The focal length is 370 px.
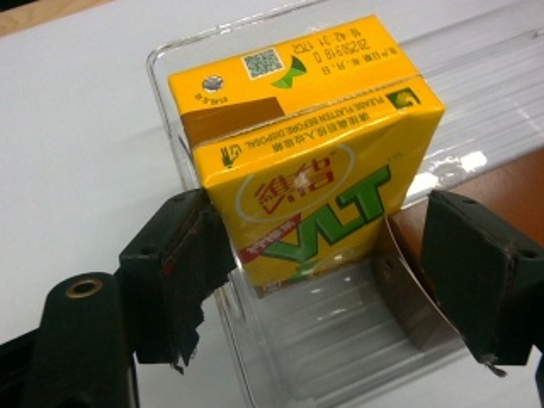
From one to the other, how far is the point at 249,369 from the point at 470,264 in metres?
0.125

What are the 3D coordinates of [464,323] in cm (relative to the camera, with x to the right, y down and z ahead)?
(4.3, 2.7, 8.0)

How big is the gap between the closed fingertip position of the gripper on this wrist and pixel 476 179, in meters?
0.075

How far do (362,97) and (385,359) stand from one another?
12.6 cm

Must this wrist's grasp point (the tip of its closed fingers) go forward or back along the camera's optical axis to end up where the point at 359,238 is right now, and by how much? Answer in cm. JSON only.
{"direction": "forward", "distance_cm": 4.1}

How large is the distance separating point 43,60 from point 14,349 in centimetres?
22.2

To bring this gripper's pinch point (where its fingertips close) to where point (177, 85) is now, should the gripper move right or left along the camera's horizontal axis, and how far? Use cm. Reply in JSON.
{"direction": "left", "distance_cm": 3.4}

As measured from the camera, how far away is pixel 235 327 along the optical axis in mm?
181

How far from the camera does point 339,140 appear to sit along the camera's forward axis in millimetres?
89

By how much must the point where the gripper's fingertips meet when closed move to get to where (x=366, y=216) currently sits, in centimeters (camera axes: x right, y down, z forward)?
(2.5, 0.9, 2.5)

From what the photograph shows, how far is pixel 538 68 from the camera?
235mm

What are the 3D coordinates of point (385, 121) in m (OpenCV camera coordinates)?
(0.028, -0.020, 0.089)

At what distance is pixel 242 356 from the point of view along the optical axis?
0.571ft

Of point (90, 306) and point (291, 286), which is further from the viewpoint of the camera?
point (291, 286)

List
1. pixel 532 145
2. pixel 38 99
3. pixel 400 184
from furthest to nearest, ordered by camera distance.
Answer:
pixel 38 99 > pixel 532 145 > pixel 400 184

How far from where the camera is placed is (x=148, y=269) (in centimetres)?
6.7

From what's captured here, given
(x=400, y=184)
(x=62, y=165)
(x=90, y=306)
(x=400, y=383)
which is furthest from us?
(x=62, y=165)

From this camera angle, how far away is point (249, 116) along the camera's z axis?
0.308ft

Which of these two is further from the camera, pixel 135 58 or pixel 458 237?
pixel 135 58

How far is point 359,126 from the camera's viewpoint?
8.9 centimetres

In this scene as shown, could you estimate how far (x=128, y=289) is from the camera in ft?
0.226

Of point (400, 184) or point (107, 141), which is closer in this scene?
point (400, 184)

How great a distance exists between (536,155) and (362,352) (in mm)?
111

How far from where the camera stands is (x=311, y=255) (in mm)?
148

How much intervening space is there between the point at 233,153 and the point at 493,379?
15.5 cm

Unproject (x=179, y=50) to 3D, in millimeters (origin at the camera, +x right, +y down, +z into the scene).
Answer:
(-70, -117, 282)

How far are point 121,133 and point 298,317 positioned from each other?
16.8 centimetres
